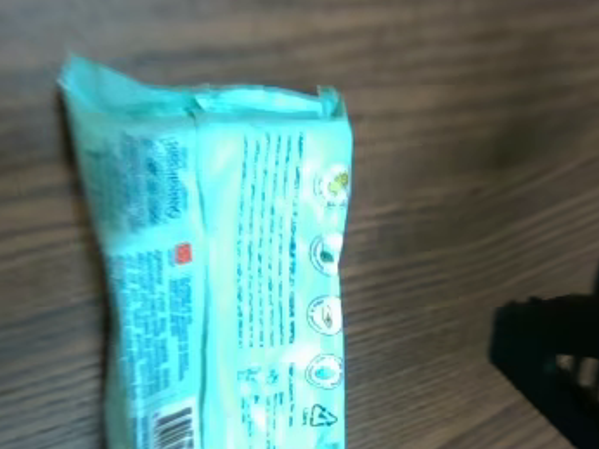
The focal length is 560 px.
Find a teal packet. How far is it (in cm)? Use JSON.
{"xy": [215, 163], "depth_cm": 14.1}
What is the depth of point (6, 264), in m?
0.155
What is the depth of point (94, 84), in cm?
13.8
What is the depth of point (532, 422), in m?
0.238
